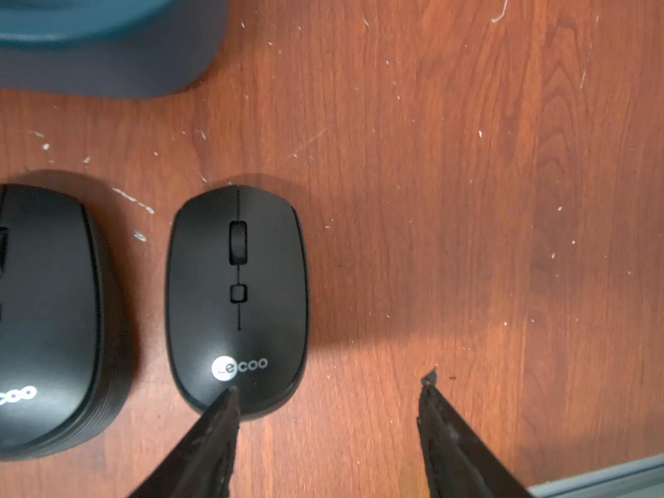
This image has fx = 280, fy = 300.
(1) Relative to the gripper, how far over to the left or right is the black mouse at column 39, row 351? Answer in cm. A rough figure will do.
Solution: left by 10cm
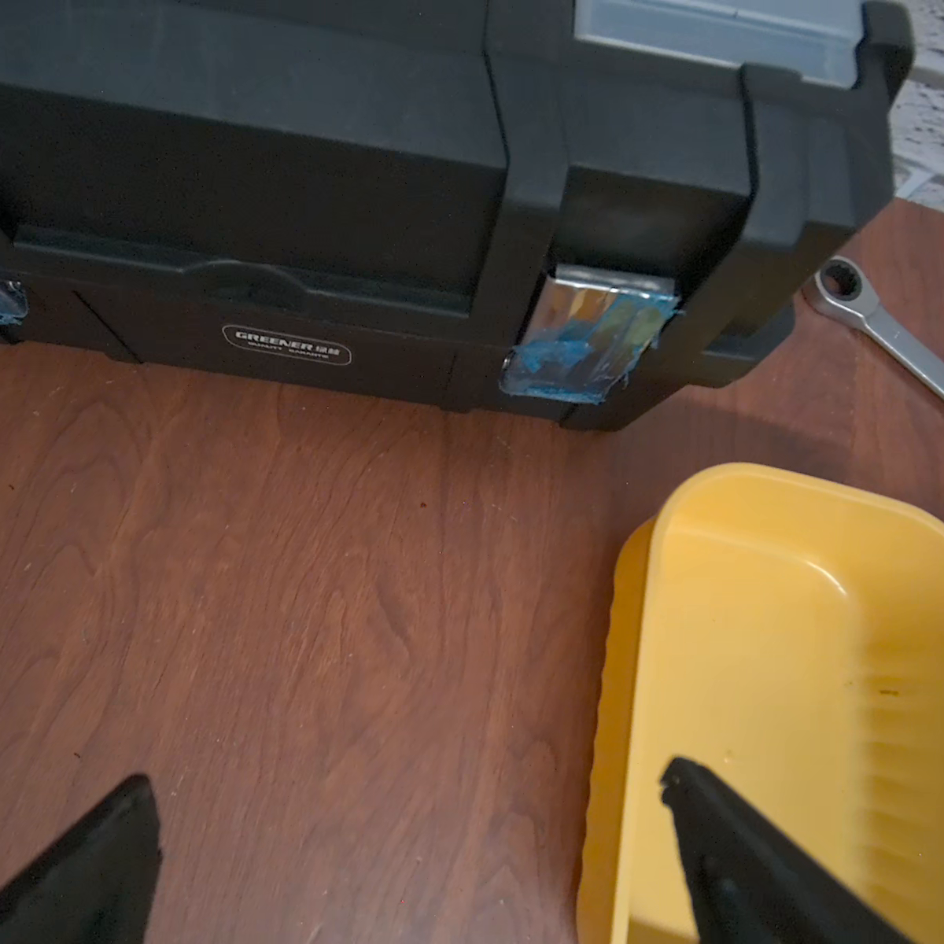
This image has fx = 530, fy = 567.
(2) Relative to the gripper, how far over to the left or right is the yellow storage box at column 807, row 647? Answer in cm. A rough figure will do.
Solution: right by 21cm
